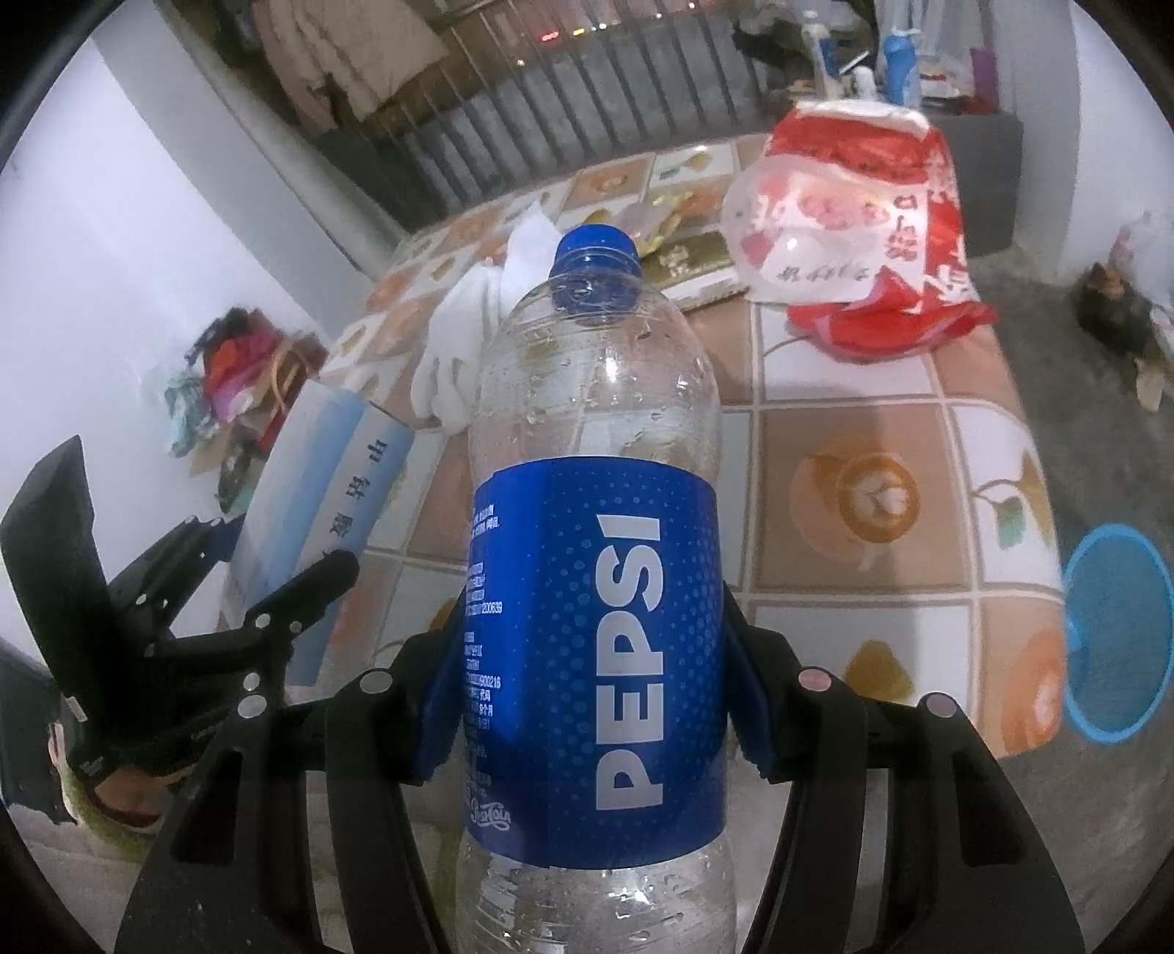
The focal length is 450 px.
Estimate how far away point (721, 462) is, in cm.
20.0
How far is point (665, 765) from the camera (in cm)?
7.1
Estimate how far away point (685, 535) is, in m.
0.092
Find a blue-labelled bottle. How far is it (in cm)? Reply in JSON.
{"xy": [593, 846], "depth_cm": 6.2}
